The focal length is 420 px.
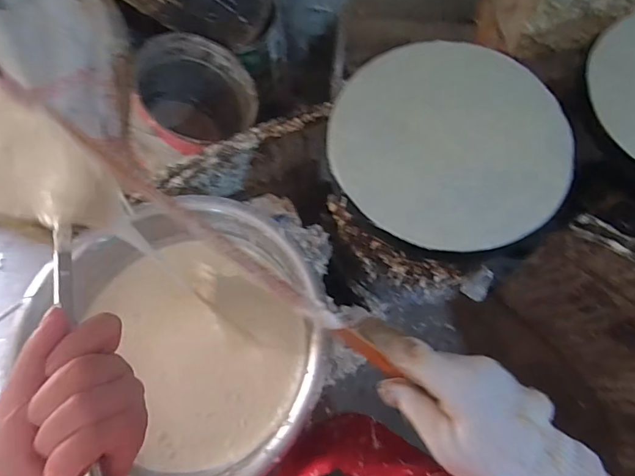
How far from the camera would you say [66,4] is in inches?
45.50

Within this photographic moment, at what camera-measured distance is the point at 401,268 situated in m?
0.78

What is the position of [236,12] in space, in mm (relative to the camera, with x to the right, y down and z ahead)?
(-200, -568, 1098)

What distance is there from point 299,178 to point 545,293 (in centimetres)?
73.8

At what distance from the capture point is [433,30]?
1522 mm

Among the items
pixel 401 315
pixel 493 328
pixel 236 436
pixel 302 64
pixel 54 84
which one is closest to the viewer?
pixel 236 436

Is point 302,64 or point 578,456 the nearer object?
point 578,456

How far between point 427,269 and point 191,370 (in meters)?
0.47

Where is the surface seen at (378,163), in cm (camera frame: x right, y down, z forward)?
(9.9, -11.7, 66.0)

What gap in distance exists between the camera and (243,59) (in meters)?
1.19

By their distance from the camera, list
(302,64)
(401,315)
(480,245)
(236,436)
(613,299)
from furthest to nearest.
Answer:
(302,64), (401,315), (613,299), (236,436), (480,245)

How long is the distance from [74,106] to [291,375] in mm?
1009

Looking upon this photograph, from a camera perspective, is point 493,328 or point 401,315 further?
point 401,315

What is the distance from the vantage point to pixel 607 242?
69.8cm

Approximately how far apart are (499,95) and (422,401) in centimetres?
58.4

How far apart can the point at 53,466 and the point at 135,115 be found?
1.04 metres

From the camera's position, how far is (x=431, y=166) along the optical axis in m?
0.66

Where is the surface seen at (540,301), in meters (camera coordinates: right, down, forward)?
(0.648, 0.185, 1.158)

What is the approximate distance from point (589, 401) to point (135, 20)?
182.2 cm

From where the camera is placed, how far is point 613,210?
0.75 meters

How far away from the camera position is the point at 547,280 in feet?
3.37

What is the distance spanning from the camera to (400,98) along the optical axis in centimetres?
68.6

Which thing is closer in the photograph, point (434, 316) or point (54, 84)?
point (54, 84)
